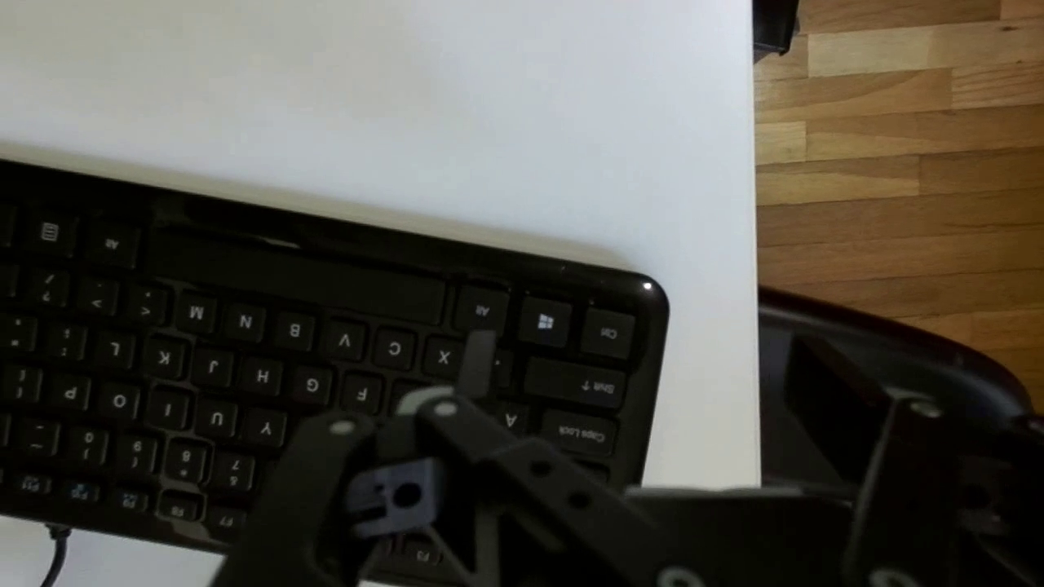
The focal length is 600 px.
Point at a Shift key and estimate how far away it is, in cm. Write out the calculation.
Position in the image: (575, 381)
Opposite edges: (526, 375), (624, 391)
Size in pixels = sqrt((624 - 526)^2 + (391 - 375)^2) = 99 px
Real size ≈ 3.8 cm
Distance = focal length * real size / size in pixels = 600 * 3.8 / 99 = 23.0 cm
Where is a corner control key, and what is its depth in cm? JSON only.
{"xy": [608, 333], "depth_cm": 22.6}
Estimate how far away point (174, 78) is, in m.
0.232
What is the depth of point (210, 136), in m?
0.234
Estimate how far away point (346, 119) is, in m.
0.232
